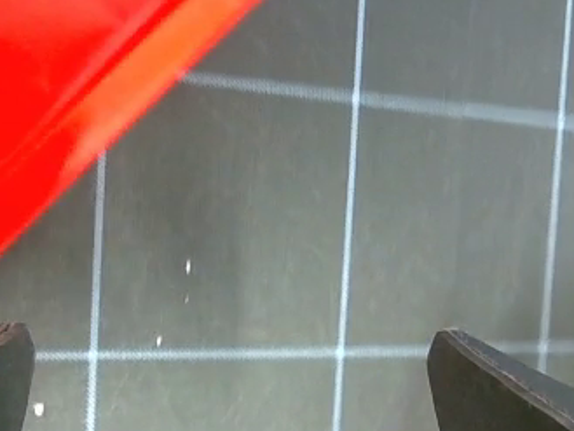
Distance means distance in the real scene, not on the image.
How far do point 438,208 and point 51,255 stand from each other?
0.167 m

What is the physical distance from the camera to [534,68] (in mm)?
328

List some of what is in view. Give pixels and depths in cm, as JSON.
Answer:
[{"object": "red tray", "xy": [35, 0], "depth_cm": 24.2}]

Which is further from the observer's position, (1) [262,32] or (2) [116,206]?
(1) [262,32]

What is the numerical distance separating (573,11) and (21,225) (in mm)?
280

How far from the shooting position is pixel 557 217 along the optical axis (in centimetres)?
33.4

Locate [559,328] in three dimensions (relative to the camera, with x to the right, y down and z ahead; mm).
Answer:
(131, 55, 336)

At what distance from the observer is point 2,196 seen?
0.167 metres

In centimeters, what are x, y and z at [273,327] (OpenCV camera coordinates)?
(-0.6, 4.6, 28.0)

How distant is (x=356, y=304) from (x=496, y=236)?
0.077 meters

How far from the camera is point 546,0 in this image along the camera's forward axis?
0.331m

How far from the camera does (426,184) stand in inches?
12.08

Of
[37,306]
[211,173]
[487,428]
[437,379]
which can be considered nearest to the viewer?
[487,428]

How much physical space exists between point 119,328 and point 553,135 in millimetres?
220

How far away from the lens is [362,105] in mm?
295

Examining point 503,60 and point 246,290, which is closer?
point 246,290

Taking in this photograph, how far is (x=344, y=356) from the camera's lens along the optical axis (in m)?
0.292

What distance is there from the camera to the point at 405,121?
0.303 metres
